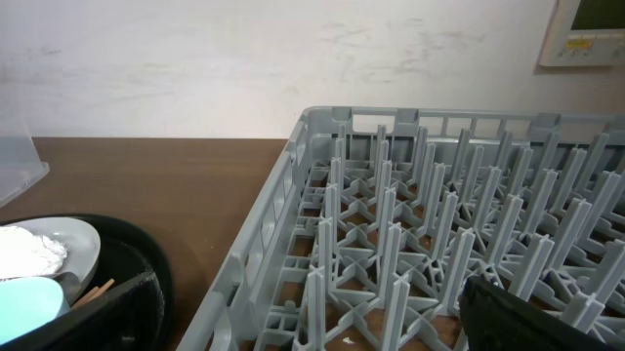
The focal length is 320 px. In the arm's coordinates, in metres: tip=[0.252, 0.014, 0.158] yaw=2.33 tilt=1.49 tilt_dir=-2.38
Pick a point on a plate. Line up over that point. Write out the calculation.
Plate: at (72, 232)
Going straight down, the gripper lands: below the picture
Gap right in the picture ~ -0.280 m
Gap up in the picture ~ 0.215 m
Picture right, in the arm's axes = (cos(yaw), sin(yaw)) = (cos(2.33), sin(2.33)) = (-0.688, 0.725)
Picture up, in the arm's axes = (-sin(yaw), cos(yaw)) = (-0.725, -0.688)
Move = gap right * picture right + gap up * picture up = -0.280 * (-0.688, 0.725) + 0.215 * (-0.725, -0.688) = (0.037, -0.351) m
Target = tip + move = (0.252, 0.014) + (0.037, -0.351) = (0.289, -0.337) m
Distance to move = sqrt(0.037**2 + (-0.351)**2) = 0.353 m
Lined up before moving (within 0.02 m)? 0.353 >= 0.02, so no
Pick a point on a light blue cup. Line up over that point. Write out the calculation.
Light blue cup: at (33, 302)
Going straight down, the gripper lands: below the picture
Gap right in the picture ~ -0.187 m
Gap up in the picture ~ 0.073 m
Picture right, in the arm's axes = (cos(yaw), sin(yaw)) = (cos(2.33), sin(2.33)) = (-0.688, 0.725)
Picture up, in the arm's axes = (-sin(yaw), cos(yaw)) = (-0.725, -0.688)
Move = gap right * picture right + gap up * picture up = -0.187 * (-0.688, 0.725) + 0.073 * (-0.725, -0.688) = (0.076, -0.186) m
Target = tip + move = (0.252, 0.014) + (0.076, -0.186) = (0.328, -0.172) m
Distance to move = sqrt(0.076**2 + (-0.186)**2) = 0.201 m
Lined up before moving (within 0.02 m)? 0.201 >= 0.02, so no
